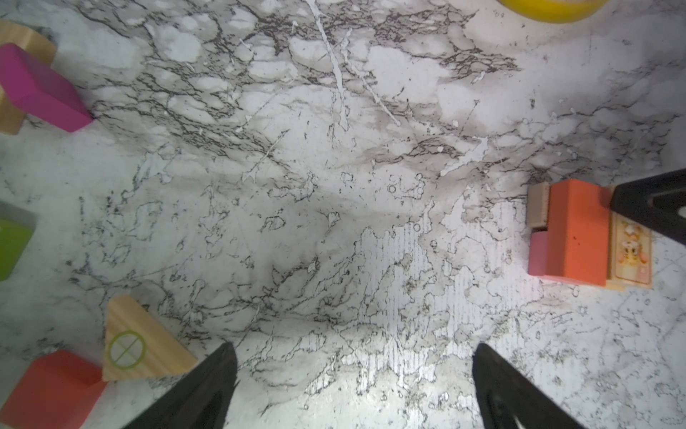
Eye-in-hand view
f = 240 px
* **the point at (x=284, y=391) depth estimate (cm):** 14.7
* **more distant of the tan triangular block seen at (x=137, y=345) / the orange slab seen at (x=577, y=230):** orange slab
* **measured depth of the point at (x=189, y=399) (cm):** 6.8
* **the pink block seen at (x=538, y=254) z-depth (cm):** 16.9
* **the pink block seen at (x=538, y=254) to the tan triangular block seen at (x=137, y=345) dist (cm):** 25.3
